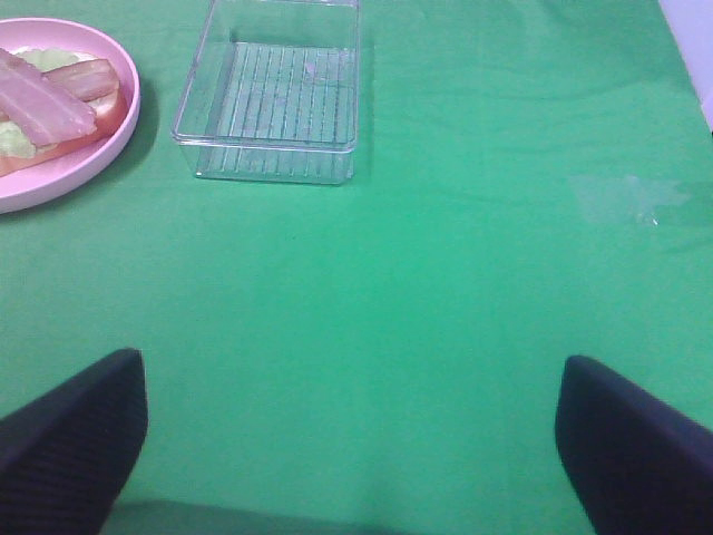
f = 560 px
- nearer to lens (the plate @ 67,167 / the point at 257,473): The point at 257,473.
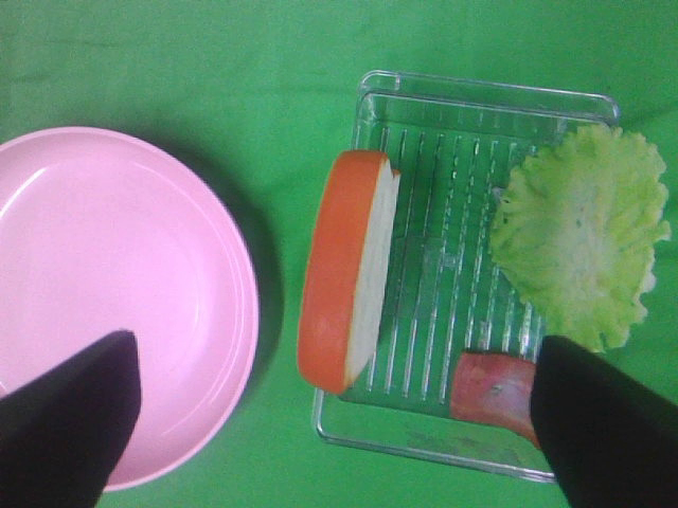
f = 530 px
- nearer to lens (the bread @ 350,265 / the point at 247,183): The bread @ 350,265.
